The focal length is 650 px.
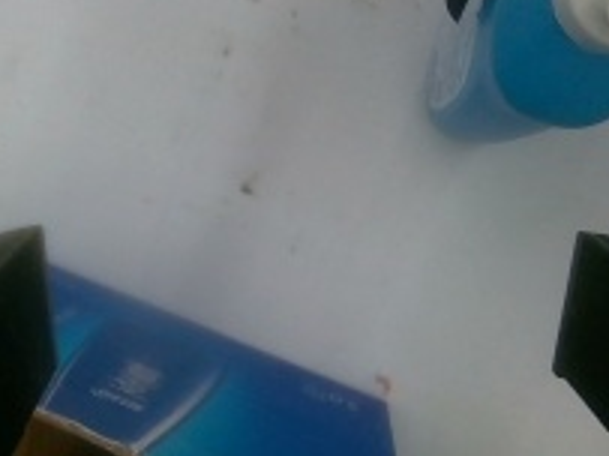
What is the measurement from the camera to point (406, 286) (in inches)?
14.55

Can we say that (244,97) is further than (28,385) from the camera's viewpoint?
Yes

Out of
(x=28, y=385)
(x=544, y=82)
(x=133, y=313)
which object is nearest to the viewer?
(x=28, y=385)

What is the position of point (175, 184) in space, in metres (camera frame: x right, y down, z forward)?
(-0.074, -0.025, 0.368)

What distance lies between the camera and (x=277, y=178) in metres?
0.365

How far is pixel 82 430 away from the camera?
0.222m

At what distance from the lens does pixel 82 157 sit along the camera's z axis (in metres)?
0.369

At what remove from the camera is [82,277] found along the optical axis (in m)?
0.377

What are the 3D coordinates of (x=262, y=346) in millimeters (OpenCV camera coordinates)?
(-25, 69, 378)

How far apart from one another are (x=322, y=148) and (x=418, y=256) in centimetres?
8.0

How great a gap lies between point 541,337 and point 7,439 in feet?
1.102

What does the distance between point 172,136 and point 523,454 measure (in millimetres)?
268

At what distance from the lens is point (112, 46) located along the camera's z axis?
360 millimetres

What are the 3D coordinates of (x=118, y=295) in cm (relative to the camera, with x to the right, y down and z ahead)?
(-10.9, 3.9, 37.1)

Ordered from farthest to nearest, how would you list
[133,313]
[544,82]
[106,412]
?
[133,313] → [106,412] → [544,82]

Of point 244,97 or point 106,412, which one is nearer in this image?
point 106,412

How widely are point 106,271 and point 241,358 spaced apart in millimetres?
97

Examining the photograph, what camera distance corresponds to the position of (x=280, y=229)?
1.209ft

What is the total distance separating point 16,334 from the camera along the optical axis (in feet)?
0.273

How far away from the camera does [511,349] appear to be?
1.219 ft

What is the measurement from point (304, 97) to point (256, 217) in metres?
0.071

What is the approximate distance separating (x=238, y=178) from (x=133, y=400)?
0.149m

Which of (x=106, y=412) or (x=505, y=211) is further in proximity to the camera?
(x=505, y=211)
